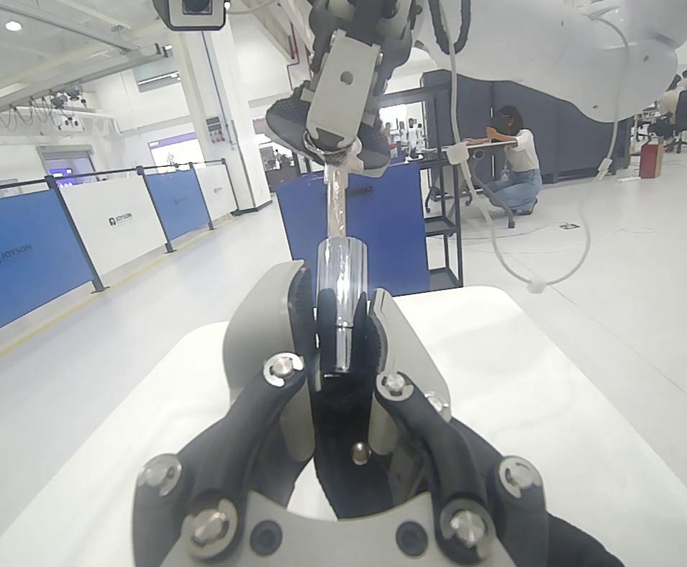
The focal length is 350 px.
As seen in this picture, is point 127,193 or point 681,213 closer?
point 681,213

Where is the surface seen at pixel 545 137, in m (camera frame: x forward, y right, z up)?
(4.153, 2.439, 1.767)

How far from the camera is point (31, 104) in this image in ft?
15.982

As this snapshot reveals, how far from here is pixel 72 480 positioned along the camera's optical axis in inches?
13.40

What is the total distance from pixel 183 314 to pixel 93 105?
5.450 metres

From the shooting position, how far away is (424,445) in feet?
0.255

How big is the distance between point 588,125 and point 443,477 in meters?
5.378

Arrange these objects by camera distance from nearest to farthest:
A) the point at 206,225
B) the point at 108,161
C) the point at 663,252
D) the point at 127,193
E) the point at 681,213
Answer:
the point at 663,252
the point at 681,213
the point at 127,193
the point at 206,225
the point at 108,161

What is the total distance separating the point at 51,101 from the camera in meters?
5.025

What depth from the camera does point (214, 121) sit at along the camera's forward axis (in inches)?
215.04

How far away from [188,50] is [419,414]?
20.166 ft

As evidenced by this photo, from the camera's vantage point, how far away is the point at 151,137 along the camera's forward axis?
587.3cm

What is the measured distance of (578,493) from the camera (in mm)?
248

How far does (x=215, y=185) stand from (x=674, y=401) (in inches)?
229.14

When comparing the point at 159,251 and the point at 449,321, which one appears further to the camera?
the point at 159,251

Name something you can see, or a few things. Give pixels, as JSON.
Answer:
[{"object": "lock", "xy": [343, 280]}, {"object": "key", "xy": [334, 206]}]

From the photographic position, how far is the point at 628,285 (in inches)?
68.19

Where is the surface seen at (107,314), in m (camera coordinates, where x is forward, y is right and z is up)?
(2.616, -1.844, -0.236)
